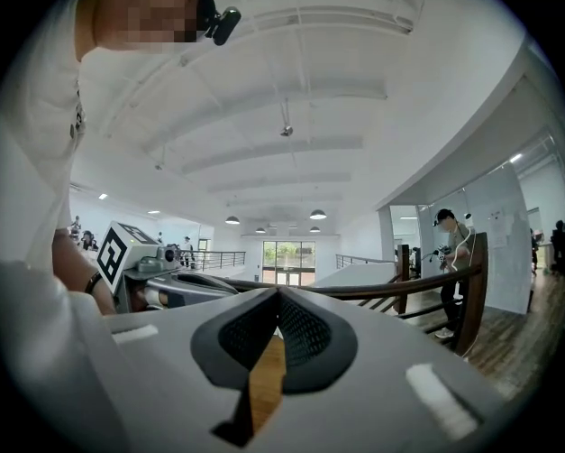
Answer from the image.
By what amount is the surface at (214, 203) deeper than the surface at (320, 114), in meters? Return JSON. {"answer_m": 3.78}
By what amount is the surface at (211, 201) deeper than the surface at (343, 185), in meters? Return JSON. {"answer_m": 1.14}
By what amount is the surface at (333, 130) deeper than the surface at (378, 149), in meters? Return JSON. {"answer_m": 0.38}
For this image, determine the depth of the surface at (182, 285). Use meters. Return JSON. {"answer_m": 0.14}
Distance between the surface at (378, 149) and the surface at (211, 201) please
Use meters. Return JSON. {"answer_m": 6.51}
